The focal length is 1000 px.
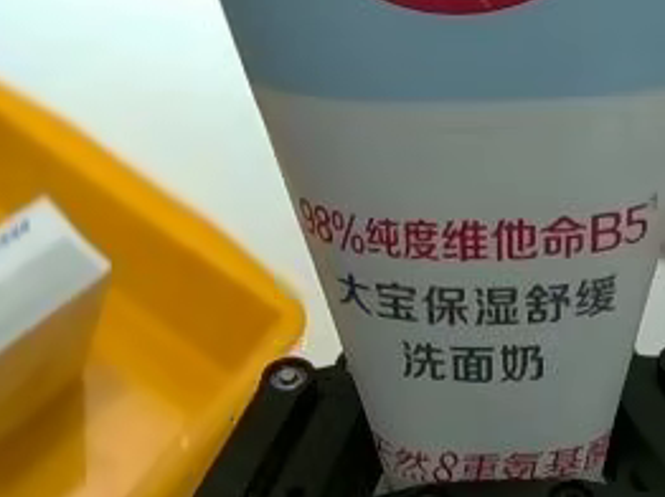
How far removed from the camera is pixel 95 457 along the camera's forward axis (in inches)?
15.97

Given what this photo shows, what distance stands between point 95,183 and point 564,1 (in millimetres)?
334

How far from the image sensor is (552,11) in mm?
83

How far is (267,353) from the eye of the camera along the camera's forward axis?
1.217 ft

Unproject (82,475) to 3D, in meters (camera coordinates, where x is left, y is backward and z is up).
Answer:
(0.094, -0.401, -0.086)

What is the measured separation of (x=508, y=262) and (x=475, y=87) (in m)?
0.022

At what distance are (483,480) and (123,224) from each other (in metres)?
0.301

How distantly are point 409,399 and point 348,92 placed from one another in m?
0.045

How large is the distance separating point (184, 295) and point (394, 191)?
1.060ft

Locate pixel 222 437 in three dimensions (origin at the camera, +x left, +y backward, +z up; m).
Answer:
(0.037, -0.352, -0.064)

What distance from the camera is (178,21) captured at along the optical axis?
55.3 cm

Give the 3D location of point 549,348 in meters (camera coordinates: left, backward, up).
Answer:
(-0.025, -0.114, -0.012)

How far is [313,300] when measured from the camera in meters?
0.474

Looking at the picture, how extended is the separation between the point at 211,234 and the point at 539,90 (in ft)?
1.020

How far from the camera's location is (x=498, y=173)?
0.095 m

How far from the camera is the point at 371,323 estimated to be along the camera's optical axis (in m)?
0.117

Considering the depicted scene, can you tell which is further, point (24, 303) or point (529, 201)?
point (24, 303)

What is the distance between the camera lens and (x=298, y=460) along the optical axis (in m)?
0.144

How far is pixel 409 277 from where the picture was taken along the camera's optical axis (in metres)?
0.109
